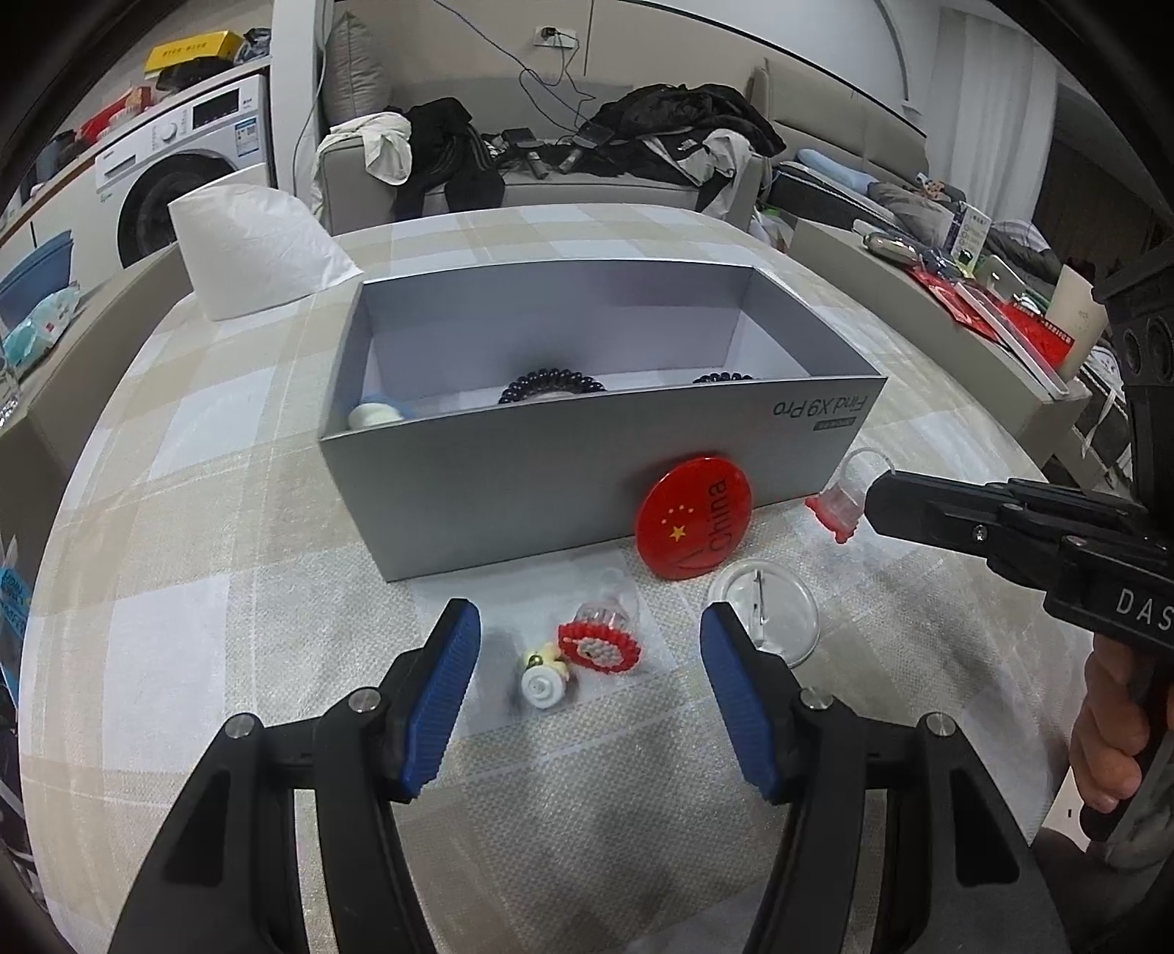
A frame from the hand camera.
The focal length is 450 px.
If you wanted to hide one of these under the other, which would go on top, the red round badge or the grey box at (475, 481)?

the grey box

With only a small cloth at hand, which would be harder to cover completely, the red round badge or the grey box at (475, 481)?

the grey box

